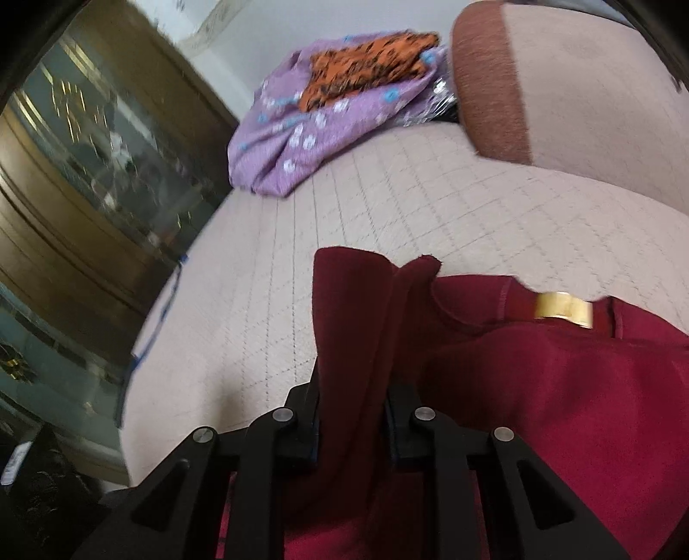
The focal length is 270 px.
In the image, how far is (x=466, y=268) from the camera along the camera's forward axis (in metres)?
0.208

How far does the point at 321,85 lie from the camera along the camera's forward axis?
1.270 ft

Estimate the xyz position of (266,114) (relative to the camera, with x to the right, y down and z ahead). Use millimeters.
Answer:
(-172, -367, 432)

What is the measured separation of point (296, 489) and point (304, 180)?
40.9 cm

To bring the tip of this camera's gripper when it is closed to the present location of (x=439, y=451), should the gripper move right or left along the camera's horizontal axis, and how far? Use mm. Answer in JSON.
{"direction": "right", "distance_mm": 22}

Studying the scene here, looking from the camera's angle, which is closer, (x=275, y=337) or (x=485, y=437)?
(x=485, y=437)

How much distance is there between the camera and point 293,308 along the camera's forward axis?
26.8cm

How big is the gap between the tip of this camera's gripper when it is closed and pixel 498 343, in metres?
0.086

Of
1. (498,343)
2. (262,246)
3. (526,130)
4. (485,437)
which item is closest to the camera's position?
(485,437)

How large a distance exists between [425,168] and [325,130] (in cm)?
16.5

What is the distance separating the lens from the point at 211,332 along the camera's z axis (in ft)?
1.044

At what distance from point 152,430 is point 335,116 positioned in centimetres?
56.0

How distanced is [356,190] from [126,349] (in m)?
0.965

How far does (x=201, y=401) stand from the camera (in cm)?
26.2

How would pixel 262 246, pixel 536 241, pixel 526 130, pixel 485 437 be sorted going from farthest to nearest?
pixel 262 246
pixel 526 130
pixel 536 241
pixel 485 437

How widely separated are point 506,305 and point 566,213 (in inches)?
5.36

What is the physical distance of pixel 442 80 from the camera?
279mm

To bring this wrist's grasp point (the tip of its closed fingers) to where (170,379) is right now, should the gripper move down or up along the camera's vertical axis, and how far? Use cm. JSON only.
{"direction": "down", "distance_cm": 9.5}

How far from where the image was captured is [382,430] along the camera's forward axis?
0.079 metres

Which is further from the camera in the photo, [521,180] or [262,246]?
[262,246]

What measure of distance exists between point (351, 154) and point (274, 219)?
0.154m

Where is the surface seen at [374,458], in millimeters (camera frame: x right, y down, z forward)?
(8, 55, 76)

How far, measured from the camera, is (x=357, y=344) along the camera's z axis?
0.090 m

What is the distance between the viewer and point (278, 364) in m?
0.240

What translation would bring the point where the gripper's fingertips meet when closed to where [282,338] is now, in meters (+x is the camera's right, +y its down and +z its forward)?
(-0.068, 0.009, 0.125)

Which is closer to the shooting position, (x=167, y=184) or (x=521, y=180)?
(x=521, y=180)

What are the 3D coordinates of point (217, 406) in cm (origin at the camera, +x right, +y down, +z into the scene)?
(-14.6, 12.4, 24.6)
